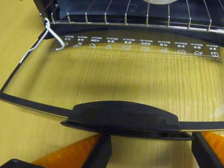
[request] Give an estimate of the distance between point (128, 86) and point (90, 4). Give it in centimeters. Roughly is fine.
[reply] Close to 15 centimeters.
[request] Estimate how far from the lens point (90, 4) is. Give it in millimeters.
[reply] It's about 237 millimeters away.
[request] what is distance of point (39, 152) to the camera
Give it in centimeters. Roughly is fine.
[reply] Looks like 18 centimeters.
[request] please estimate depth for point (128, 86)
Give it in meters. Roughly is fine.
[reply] Approximately 0.21 meters.
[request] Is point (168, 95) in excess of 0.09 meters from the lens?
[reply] Yes
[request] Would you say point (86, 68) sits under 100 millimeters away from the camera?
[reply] No
